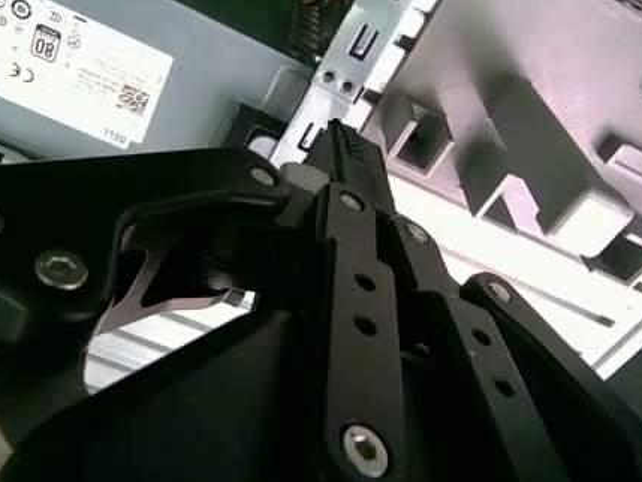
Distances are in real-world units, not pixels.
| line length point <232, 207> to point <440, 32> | 278 mm |
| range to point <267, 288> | 112 mm |
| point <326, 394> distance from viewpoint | 69 mm |
